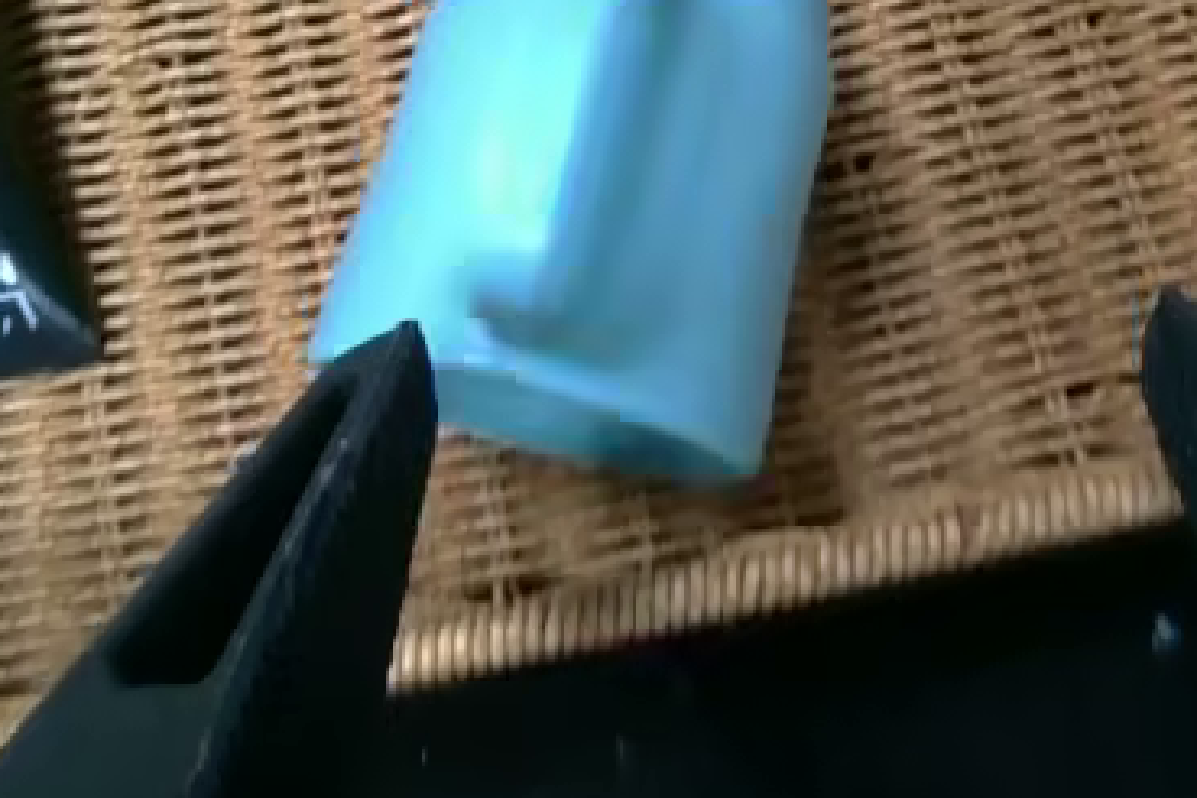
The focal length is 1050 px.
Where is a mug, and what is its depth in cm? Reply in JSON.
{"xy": [575, 231], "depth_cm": 13.9}
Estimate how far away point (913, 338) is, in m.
0.225
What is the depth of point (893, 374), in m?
0.224
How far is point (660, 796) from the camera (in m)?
0.216
